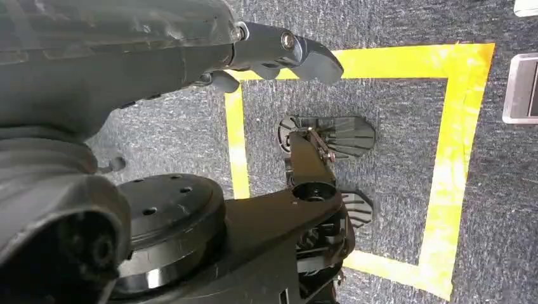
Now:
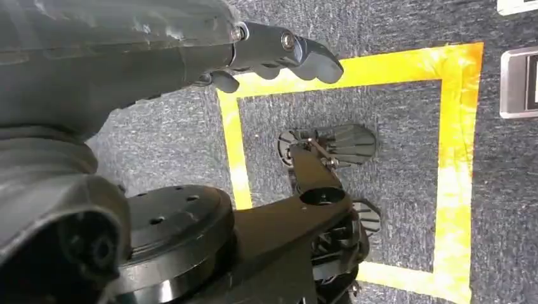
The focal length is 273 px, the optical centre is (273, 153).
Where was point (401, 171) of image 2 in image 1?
[398, 166]
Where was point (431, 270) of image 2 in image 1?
[416, 263]
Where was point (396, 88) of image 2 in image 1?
[401, 83]
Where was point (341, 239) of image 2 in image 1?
[328, 235]
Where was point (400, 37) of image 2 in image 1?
[411, 31]
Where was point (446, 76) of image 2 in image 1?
[453, 75]
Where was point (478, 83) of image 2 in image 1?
[484, 86]
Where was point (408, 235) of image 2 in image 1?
[398, 229]
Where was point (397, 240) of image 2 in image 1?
[387, 233]
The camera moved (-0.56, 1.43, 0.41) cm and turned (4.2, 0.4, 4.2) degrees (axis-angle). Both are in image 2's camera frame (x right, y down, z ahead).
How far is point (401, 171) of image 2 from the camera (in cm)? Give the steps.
Same point in image 1: (398, 166)
Lens distortion: small
With the camera's turn undone = (398, 166) rotated by (-4.2, -0.4, -4.2) degrees = (398, 177)
Parallax in y = 177 − 171 = 6 px, too small to triangulate
Depth by eye ≈ 57.6 cm
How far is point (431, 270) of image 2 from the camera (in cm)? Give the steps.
Same point in image 1: (416, 263)
Lens distortion: small
With the camera's turn undone = (416, 263) rotated by (-4.2, -0.4, -4.2) degrees = (427, 275)
Parallax in y = 275 − 270 = 5 px, too small to triangulate
Depth by eye ≈ 60.5 cm
